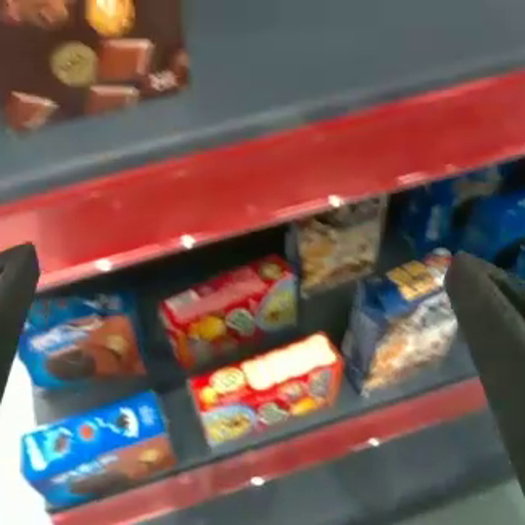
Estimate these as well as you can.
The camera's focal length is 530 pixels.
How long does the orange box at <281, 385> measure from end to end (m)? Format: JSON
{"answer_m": 0.154}

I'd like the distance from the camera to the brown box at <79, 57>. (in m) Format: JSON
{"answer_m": 0.227}

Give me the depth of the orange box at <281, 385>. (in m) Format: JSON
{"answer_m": 0.525}

